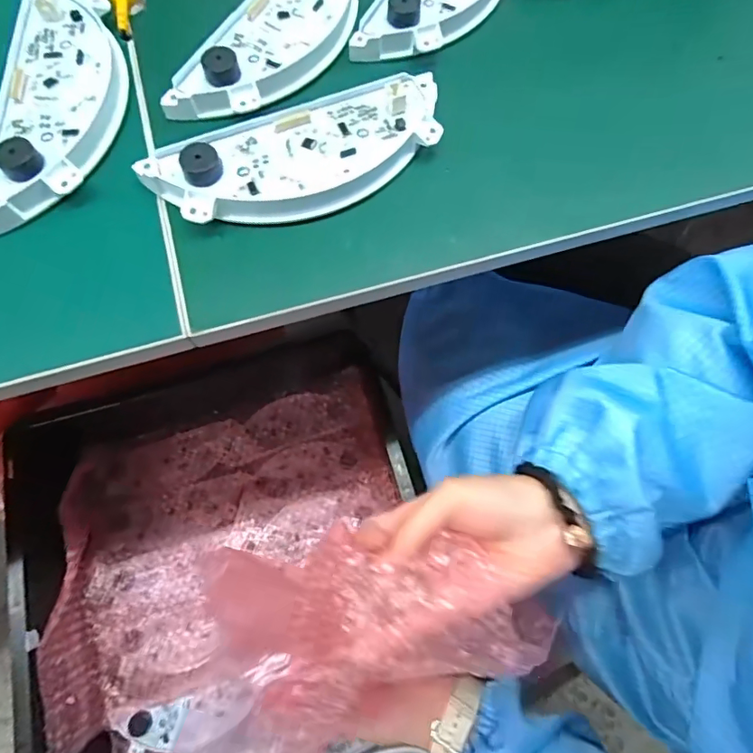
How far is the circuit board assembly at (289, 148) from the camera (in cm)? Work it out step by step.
Endpoints: (141, 183), (437, 92)
Real span ≈ 17.6 cm
Span in pixels = √((437 − 141)² + (183 − 92)²) = 310 px
Focal length ≈ 520 px
Depth = focal length × real span ÷ span in pixels = 520 × 17.6 ÷ 310 = 29.5 cm
